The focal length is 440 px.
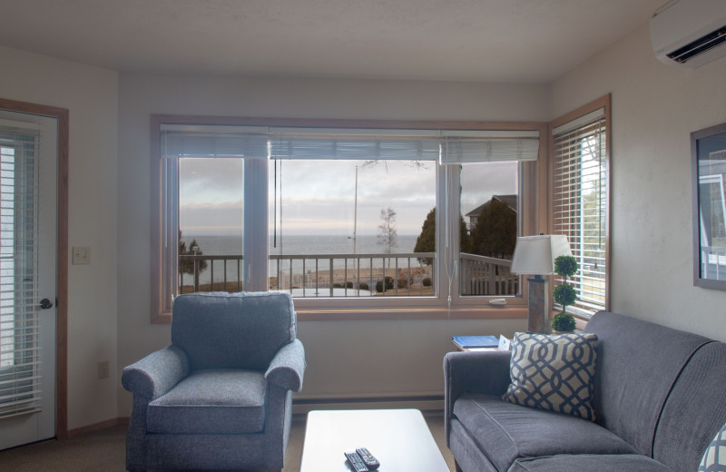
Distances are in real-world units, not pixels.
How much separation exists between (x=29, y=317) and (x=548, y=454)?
3067 mm

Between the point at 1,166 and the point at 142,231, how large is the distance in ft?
2.89

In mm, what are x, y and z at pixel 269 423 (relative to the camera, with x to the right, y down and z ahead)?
(-486, 970, 2301)

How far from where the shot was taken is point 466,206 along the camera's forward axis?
348 cm

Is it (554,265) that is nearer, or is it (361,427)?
(361,427)

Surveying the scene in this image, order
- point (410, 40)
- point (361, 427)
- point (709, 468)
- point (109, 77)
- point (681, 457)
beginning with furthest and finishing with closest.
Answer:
point (109, 77) > point (410, 40) > point (361, 427) > point (681, 457) > point (709, 468)

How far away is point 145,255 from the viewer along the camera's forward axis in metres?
3.19

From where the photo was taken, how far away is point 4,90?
275 cm

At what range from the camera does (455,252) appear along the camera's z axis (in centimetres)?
345

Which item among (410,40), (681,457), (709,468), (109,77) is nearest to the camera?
(709,468)

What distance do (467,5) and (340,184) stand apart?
1.60 metres

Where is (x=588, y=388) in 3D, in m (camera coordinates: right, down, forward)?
(1.09, 0.74, 2.16)

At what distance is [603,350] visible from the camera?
2244 mm

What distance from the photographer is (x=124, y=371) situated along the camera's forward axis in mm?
2287

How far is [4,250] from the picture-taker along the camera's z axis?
2.74 metres

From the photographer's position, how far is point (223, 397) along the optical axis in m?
2.30

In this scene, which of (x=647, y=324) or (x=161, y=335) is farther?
(x=161, y=335)

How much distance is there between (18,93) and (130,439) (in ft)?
7.34

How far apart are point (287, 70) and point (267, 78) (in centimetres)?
22

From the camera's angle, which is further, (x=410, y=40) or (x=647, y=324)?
(x=410, y=40)

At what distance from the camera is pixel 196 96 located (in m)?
3.23

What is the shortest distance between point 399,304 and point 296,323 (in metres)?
0.81

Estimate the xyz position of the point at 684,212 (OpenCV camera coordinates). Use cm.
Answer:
(155, -11, 214)
